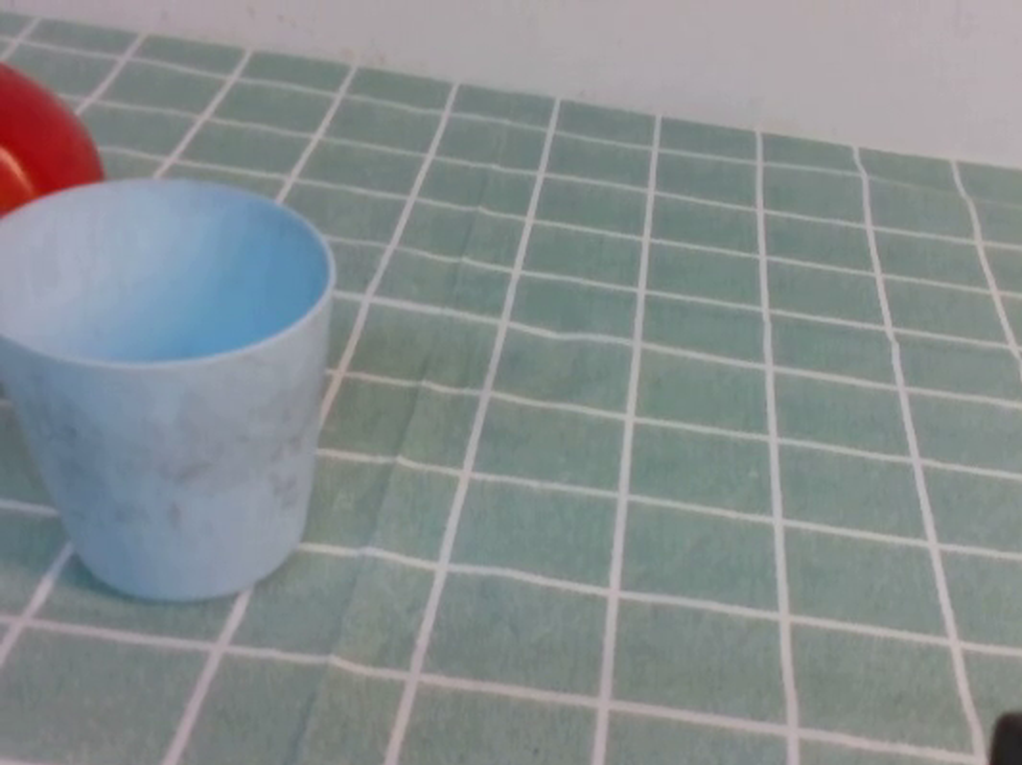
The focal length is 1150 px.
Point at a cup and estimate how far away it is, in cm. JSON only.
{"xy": [169, 384], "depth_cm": 24.2}
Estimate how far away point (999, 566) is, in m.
0.356
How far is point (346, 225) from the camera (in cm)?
44.8
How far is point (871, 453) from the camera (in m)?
0.388
